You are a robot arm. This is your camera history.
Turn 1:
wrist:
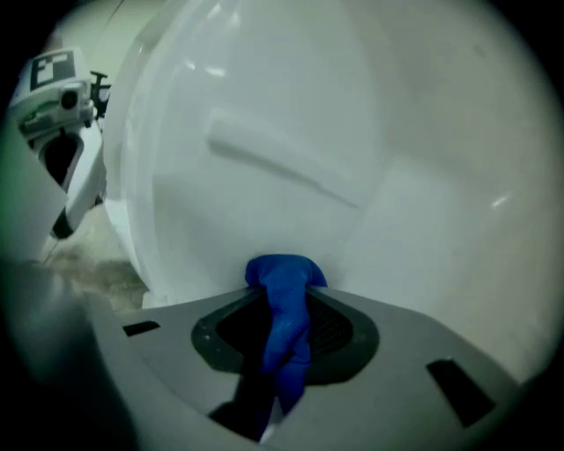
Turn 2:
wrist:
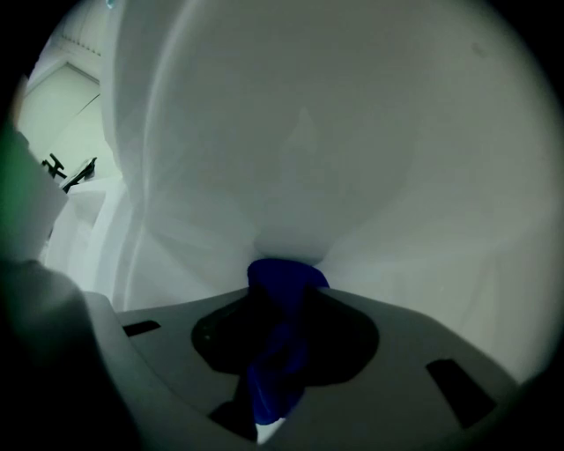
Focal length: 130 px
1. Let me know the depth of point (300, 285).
0.102 m.
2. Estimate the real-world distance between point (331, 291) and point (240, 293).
roughly 0.064 m
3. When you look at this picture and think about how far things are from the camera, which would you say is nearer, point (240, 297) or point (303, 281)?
Looks like point (240, 297).
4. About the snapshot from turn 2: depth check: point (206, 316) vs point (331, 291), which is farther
That would be point (331, 291).
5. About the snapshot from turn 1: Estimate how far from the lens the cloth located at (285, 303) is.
About 0.092 m from the camera.
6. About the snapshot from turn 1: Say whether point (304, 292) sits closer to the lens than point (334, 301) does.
no
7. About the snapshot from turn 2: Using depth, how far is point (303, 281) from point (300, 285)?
About 0.004 m.
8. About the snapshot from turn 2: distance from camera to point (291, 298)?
That's 0.097 m.
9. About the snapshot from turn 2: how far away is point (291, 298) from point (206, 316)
Roughly 0.065 m.
